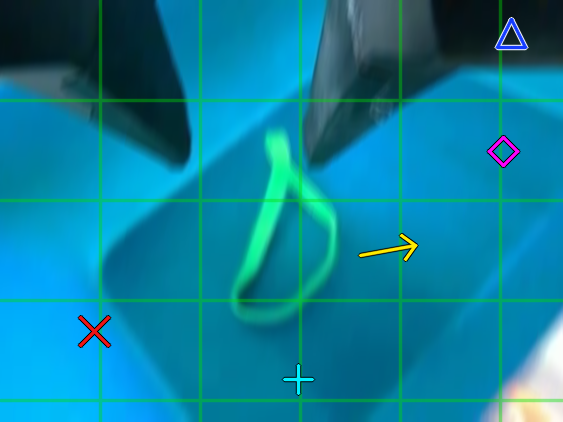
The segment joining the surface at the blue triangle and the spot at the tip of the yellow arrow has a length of 99 mm.
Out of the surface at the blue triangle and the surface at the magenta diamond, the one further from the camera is the surface at the magenta diamond.
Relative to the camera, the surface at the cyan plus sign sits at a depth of 112 mm.
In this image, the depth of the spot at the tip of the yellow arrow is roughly 127 mm.
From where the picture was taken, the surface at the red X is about 118 mm away.
